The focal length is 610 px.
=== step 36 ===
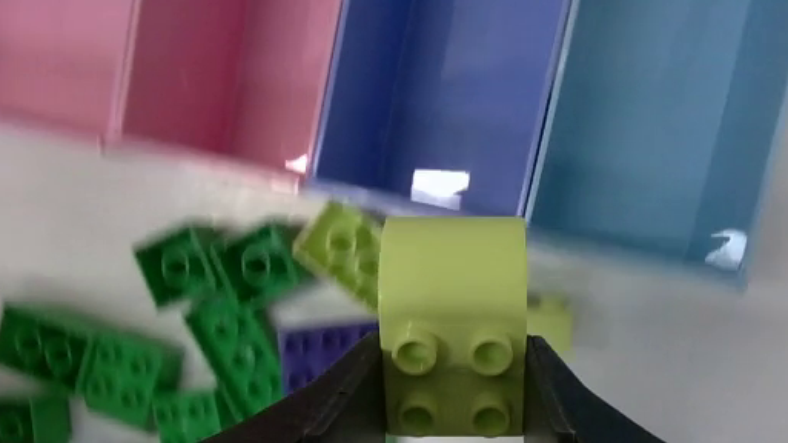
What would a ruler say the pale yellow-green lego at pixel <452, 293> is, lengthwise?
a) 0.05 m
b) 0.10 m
a
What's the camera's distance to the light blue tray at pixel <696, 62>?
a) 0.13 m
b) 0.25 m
b
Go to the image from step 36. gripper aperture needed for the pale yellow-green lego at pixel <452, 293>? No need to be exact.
0.03 m
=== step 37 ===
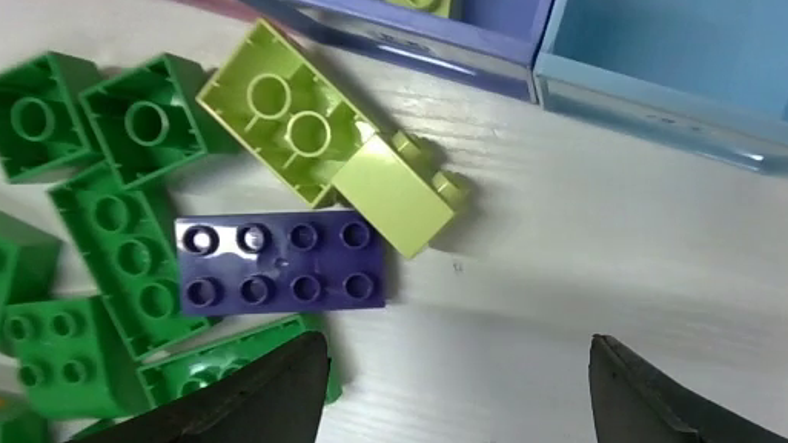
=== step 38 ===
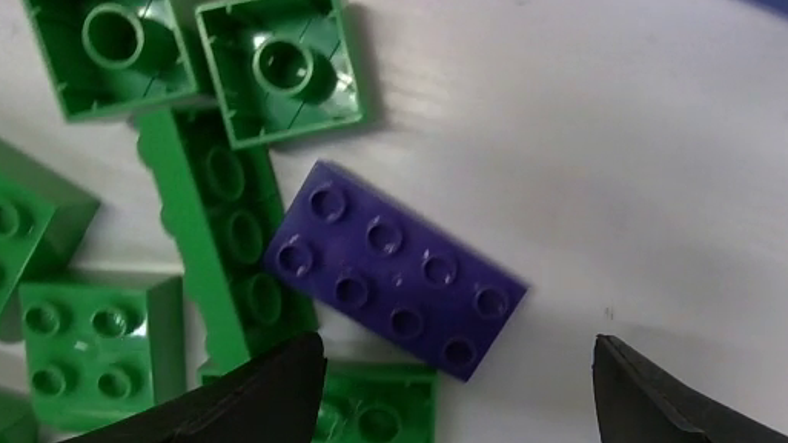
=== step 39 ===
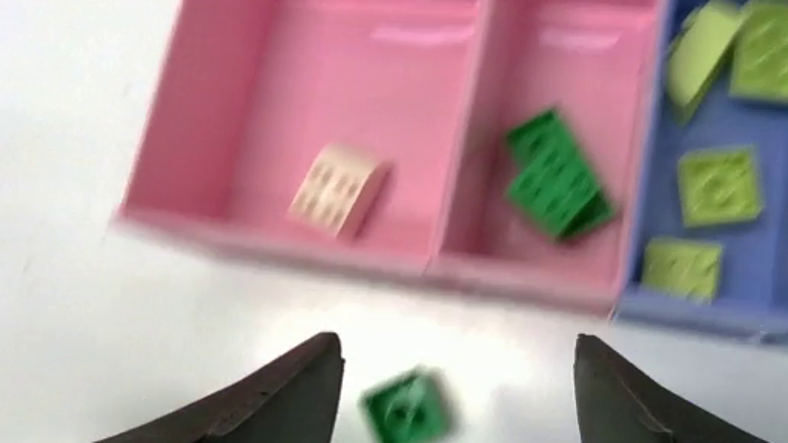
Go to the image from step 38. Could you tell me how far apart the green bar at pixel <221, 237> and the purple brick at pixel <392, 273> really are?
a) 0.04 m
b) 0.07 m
a
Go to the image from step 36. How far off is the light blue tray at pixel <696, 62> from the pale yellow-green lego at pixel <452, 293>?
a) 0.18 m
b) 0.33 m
a
